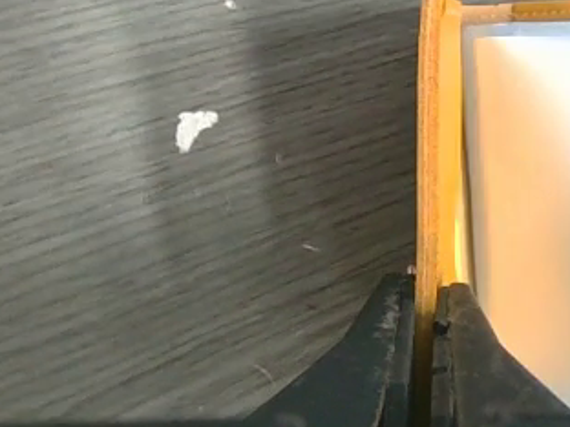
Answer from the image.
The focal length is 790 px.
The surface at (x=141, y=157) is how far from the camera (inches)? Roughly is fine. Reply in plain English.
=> The distance from the camera to the surface at (x=141, y=157) is 7 inches.
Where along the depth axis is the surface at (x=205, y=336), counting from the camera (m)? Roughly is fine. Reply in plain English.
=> The surface at (x=205, y=336) appears at a camera distance of 0.17 metres.
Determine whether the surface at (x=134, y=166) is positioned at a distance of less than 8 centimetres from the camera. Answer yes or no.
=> No.
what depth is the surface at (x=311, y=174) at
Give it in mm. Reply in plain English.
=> The distance between the lens and the surface at (x=311, y=174) is 180 millimetres.
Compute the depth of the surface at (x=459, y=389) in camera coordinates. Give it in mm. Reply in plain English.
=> The z-distance from the camera to the surface at (x=459, y=389) is 90 millimetres.
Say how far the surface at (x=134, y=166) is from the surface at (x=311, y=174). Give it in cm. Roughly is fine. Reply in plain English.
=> The 3D distance between the surface at (x=134, y=166) and the surface at (x=311, y=174) comes to 4 centimetres.
